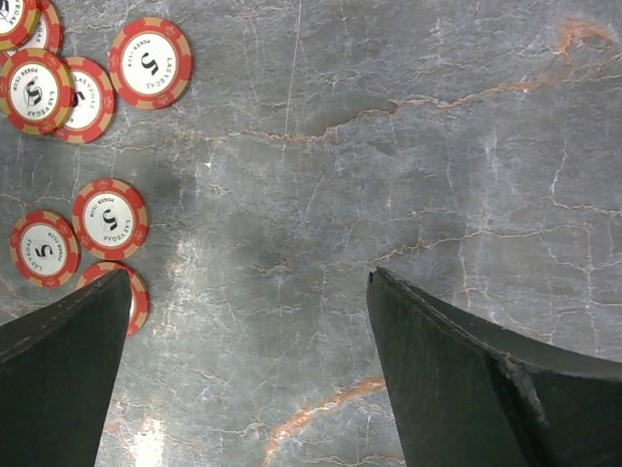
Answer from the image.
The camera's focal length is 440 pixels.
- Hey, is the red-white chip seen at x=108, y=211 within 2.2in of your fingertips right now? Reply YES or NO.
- NO
